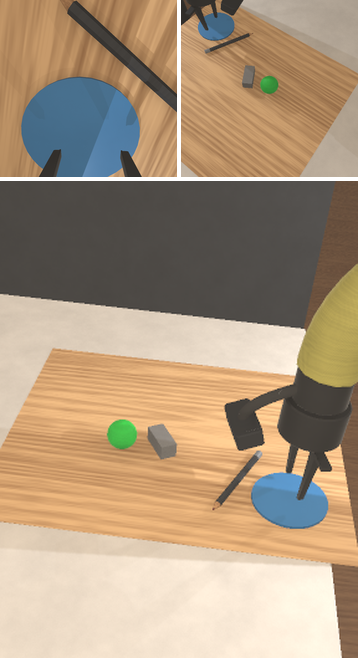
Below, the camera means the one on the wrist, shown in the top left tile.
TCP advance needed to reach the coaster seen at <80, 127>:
15 millimetres
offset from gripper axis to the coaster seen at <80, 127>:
left: 9 millimetres / up: 14 millimetres
